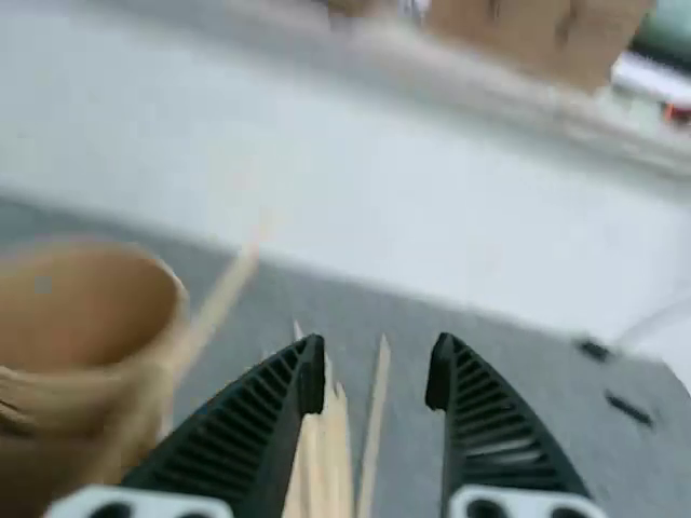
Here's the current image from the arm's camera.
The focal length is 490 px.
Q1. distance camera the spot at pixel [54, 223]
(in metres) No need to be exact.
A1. 0.48 m

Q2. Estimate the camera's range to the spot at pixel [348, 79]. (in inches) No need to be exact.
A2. 17 in

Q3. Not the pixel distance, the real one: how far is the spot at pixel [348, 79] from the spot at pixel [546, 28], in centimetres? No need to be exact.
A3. 18 cm

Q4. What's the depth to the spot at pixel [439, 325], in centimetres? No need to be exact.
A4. 54 cm

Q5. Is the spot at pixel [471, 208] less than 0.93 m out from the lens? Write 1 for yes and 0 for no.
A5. 1

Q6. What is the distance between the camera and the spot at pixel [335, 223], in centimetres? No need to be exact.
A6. 51 cm

